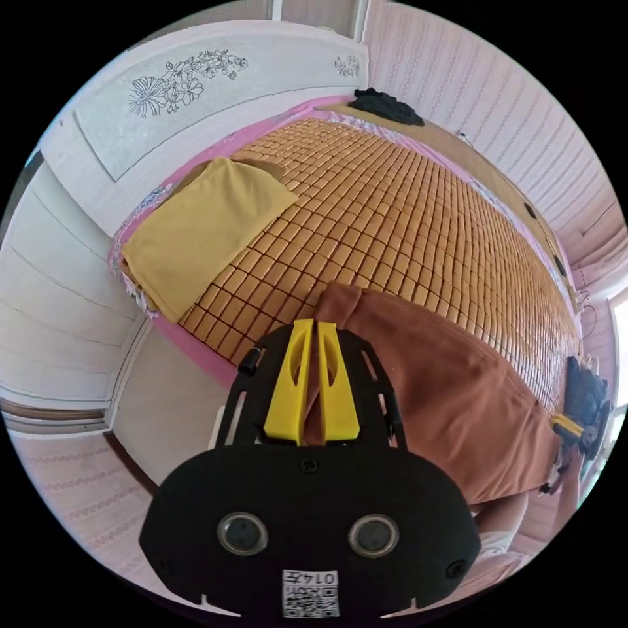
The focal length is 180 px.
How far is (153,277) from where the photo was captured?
9.16 inches

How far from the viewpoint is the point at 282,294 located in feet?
0.905

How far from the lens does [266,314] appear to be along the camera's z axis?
26.7cm

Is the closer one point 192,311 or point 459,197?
point 192,311

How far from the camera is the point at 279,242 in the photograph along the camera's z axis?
300mm

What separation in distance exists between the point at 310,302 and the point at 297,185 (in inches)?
11.32

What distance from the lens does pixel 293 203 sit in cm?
31.3

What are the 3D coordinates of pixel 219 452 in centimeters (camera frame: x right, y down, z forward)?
(-3.2, 4.3, 4.6)

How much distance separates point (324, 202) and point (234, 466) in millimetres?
410

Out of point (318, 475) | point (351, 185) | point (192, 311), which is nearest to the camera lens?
point (318, 475)

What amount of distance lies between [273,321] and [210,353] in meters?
0.108

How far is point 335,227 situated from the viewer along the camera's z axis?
31.5 cm

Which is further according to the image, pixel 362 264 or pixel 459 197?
pixel 459 197

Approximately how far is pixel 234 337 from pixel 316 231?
0.228 m

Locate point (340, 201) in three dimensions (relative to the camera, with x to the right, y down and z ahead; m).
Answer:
(0.052, -0.248, 0.337)

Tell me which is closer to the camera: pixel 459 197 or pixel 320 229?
pixel 320 229

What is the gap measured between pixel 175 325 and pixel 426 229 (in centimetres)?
53.1

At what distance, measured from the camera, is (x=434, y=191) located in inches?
15.40

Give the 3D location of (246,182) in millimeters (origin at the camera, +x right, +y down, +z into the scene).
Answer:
(-134, -270, 285)

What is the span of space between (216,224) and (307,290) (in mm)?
205

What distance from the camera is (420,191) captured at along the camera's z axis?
0.382m

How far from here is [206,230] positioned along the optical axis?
10.62 inches

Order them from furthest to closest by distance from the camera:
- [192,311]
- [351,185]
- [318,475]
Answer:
[351,185], [192,311], [318,475]
